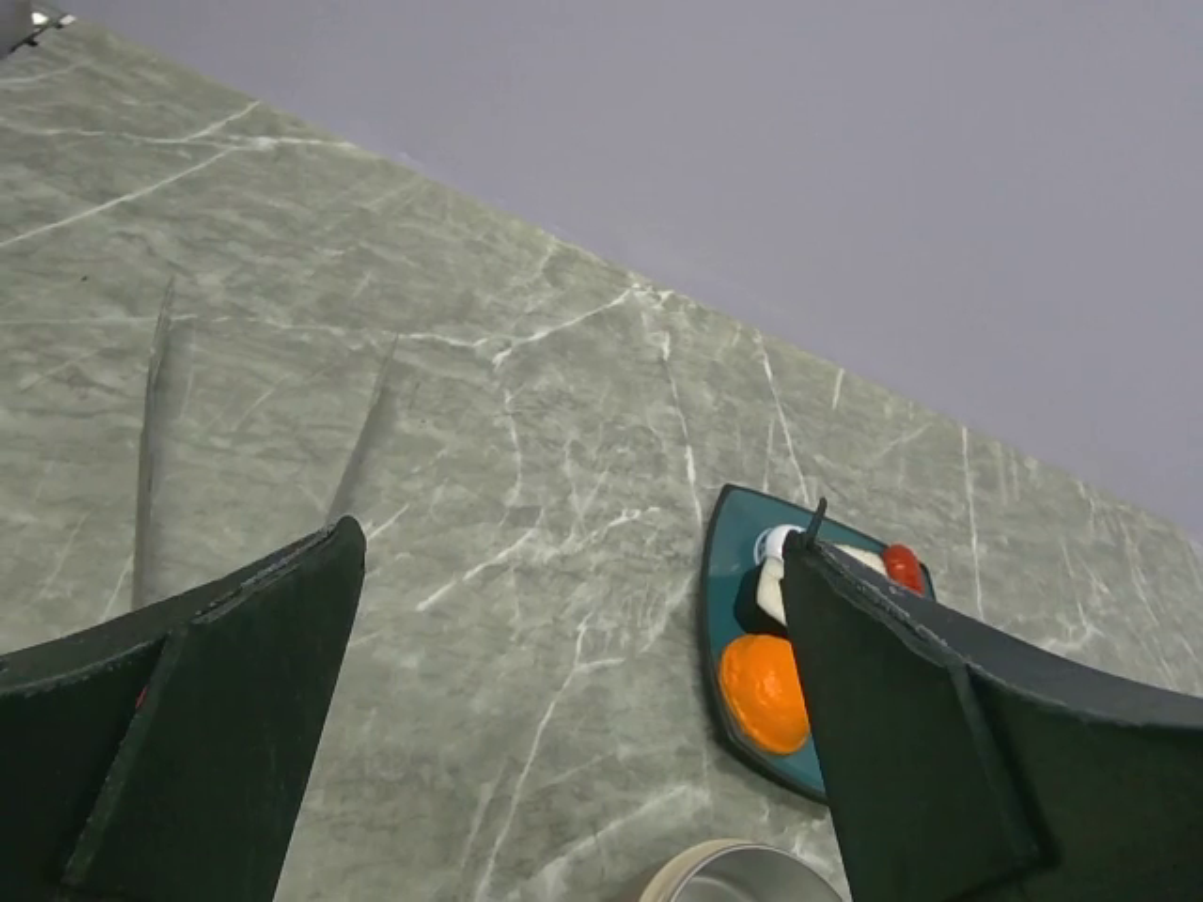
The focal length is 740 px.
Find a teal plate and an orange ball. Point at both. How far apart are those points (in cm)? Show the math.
Teal plate: at (745, 512), depth ~ 46.0 cm
Orange ball: at (758, 671), depth ~ 37.1 cm
Difference across the image ~ 7.5 cm
Depth difference = 46.0 - 37.1 = 8.9 cm
Straight-line distance = sqrt(difference across the image**2 + depth difference**2) = sqrt(7.5**2 + 8.9**2) = 11.6 cm
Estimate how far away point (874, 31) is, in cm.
46.6
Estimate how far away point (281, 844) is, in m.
0.114
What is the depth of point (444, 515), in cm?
38.5
